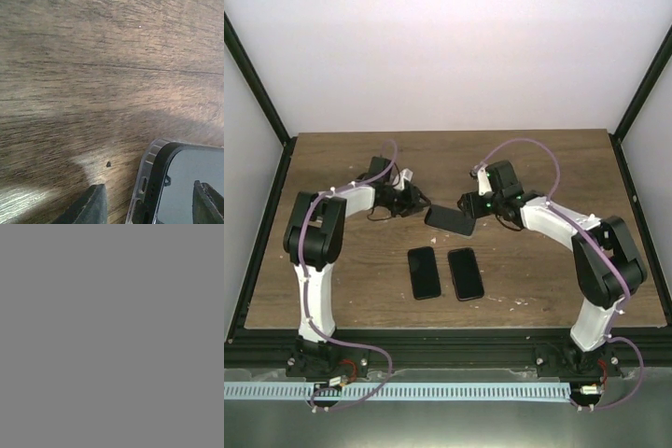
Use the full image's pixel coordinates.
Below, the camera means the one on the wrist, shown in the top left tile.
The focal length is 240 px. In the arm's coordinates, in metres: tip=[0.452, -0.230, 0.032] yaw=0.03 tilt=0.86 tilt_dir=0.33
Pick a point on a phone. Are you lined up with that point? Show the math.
Phone: pixel (149, 221)
Spot straight below the gripper: (117, 181)
Error right in the picture ≈ 0.006 m
Error up in the picture ≈ -0.016 m
Picture right, in the arm's axes = (cos(yaw), sin(yaw)) = (cos(0.03), sin(0.03)) = (1.000, 0.030)
Picture up, in the arm's axes = (-sin(yaw), cos(yaw)) = (-0.030, 1.000)
Move = error right × picture right + error up × picture up = 0.006 × (1.000, 0.030) + (-0.016) × (-0.030, 1.000) = (0.006, -0.016) m
Target = tip + move = (0.452, -0.230) + (0.006, -0.016) = (0.458, -0.246) m
Distance to move = √(0.006² + (-0.016)²) = 0.017 m
Lined up (within 0.02 m)? 0.017 < 0.02, so yes
